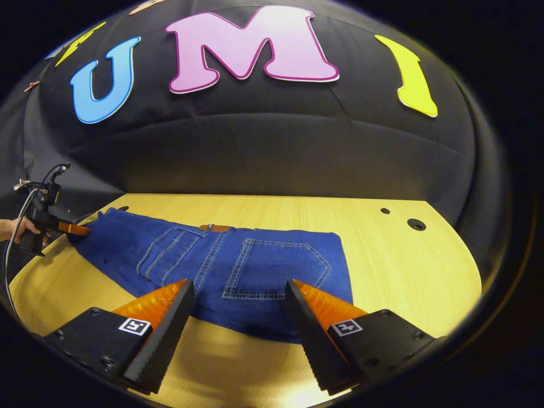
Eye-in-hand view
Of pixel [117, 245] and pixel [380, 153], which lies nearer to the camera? pixel [117, 245]
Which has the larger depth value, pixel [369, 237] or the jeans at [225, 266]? pixel [369, 237]
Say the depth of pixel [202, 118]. about 36.6 centimeters
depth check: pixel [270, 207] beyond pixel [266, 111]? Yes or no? yes
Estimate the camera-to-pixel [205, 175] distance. about 49.0 centimeters
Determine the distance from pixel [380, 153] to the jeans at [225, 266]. about 45.3 centimeters
